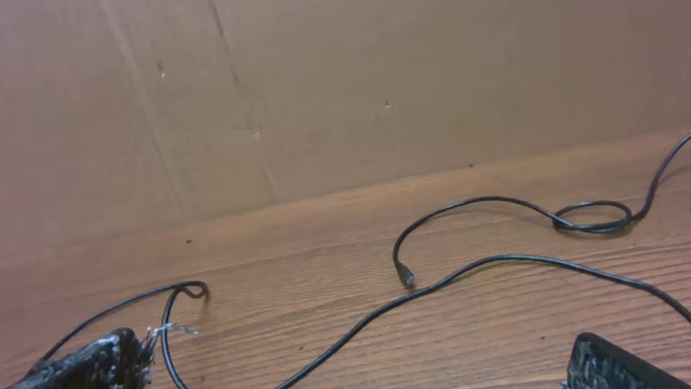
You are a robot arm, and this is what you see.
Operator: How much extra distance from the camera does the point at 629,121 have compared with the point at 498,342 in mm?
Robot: 260 mm.
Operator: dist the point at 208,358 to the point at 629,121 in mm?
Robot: Close to 606 mm.
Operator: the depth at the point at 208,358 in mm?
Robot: It's about 382 mm away.
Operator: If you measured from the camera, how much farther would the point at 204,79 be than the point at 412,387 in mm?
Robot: About 290 mm.
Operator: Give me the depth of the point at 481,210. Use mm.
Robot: Looks like 494 mm.
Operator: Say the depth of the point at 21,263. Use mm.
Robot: It's 685 mm away.
